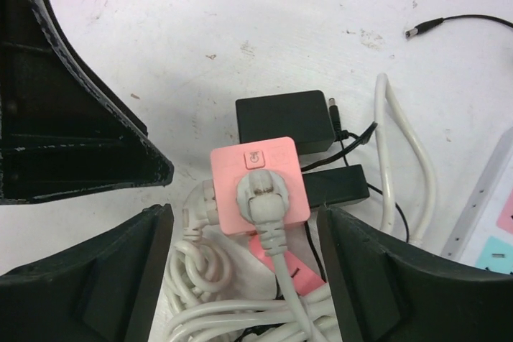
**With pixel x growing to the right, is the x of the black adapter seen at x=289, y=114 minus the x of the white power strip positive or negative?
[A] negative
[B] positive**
[A]

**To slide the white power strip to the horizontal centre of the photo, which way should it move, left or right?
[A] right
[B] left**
[B]

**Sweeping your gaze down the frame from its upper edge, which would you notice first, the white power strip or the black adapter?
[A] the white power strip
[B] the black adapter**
[B]

